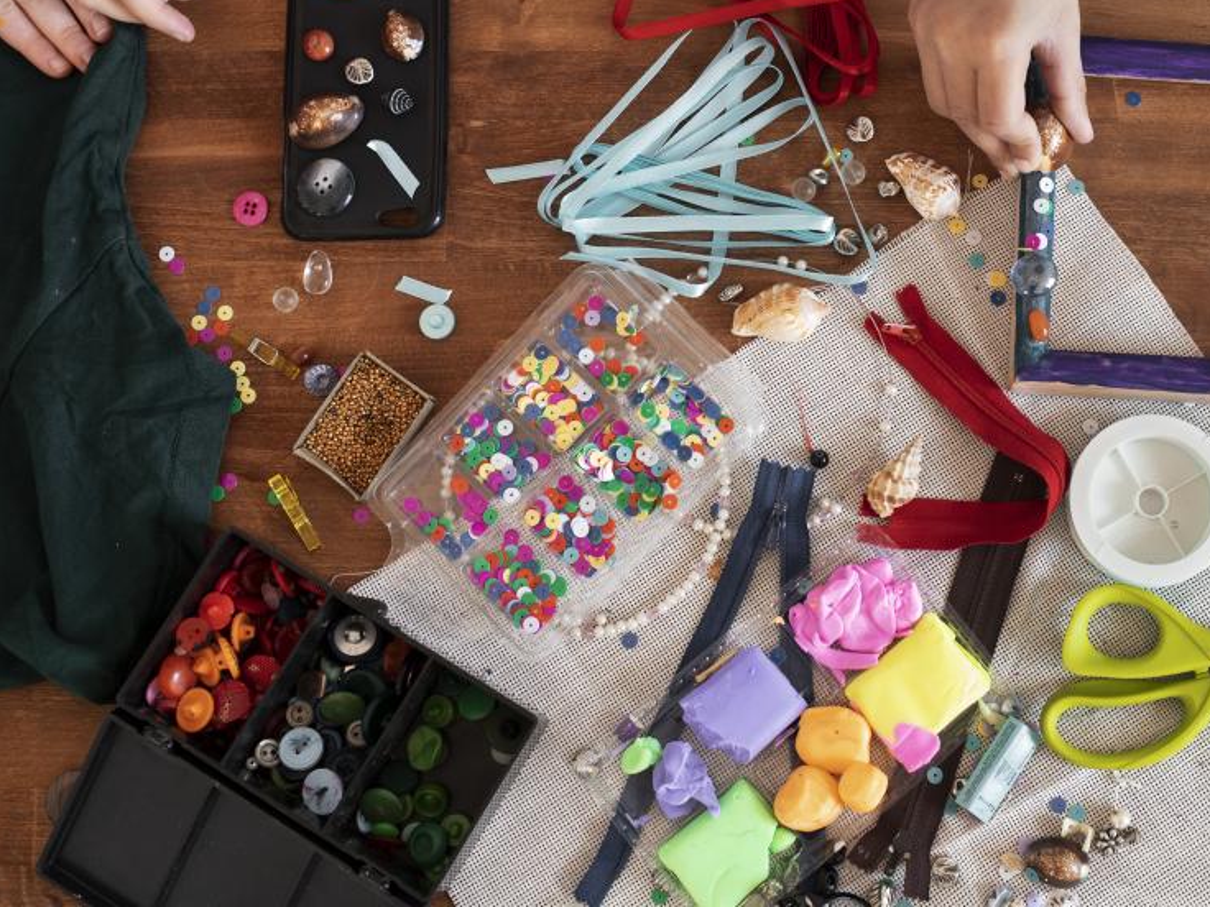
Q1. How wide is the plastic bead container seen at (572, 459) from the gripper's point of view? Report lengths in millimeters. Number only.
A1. 118

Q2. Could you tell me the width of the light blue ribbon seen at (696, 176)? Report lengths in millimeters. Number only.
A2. 101

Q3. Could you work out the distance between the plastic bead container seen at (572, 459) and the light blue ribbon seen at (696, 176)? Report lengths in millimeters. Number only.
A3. 134

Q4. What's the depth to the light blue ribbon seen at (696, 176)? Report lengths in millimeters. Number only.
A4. 740

